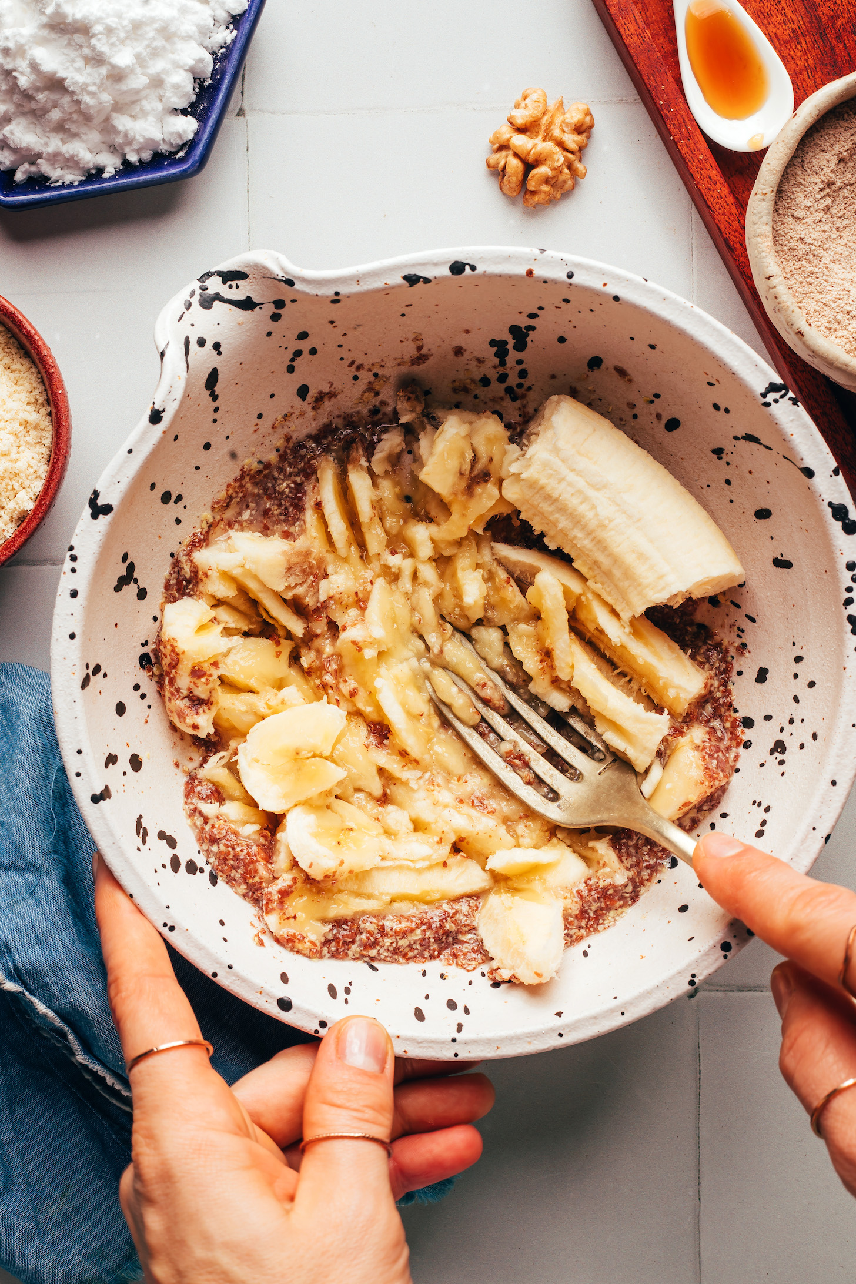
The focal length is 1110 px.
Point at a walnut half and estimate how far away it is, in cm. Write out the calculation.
Position in the image: (541, 148)
Edges: (517, 196), (561, 99)
Size in the image = √((561 - 517)² + (196 - 99)²) = 107 px
Actual size ≈ 3.1 cm
Distance from the camera = focal length · actual size / size in the image = 1110 · 3.1 / 107 = 32.2 cm
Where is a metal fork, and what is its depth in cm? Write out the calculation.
Position in the image: (558, 791)
Edges: (427, 683), (692, 858)
Size in the image = √((692 - 427)² + (858 - 683)²) = 318 px
Actual size ≈ 8.6 cm
Distance from the camera = focal length · actual size / size in the image = 1110 · 8.6 / 318 = 30.0 cm
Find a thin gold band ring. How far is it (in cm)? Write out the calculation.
Position in the image: (345, 1139)
Edges: (303, 1139), (390, 1143)
Size in the image = √((390 - 303)² + (1143 - 1139)²) = 87 px
Actual size ≈ 2.0 cm
Distance from the camera = focal length · actual size / size in the image = 1110 · 2.0 / 87 = 25.5 cm
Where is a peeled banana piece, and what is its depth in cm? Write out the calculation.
Position in the image: (618, 512)
Edges: (528, 433), (718, 592)
Size in the image = √((718 - 528)² + (592 - 433)²) = 248 px
Actual size ≈ 6.4 cm
Distance from the camera = focal length · actual size / size in the image = 1110 · 6.4 / 248 = 28.6 cm
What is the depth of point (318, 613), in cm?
30.0
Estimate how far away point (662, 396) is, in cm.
29.2
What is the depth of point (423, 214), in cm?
33.1
